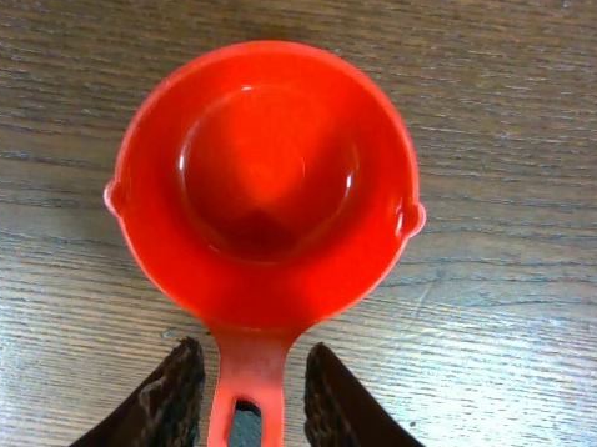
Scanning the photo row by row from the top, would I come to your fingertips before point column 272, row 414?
Yes.
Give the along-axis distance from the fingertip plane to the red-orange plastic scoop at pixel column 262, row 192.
26 millimetres or so.
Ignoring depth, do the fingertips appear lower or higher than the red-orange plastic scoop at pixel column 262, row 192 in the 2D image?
In the 2D image, the fingertips appear lower than the red-orange plastic scoop at pixel column 262, row 192.
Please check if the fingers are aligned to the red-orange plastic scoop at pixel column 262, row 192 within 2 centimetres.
No.
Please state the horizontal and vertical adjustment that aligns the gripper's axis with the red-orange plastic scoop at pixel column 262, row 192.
It's 1 millimetre to the right and 33 millimetres up in the gripper's frame.
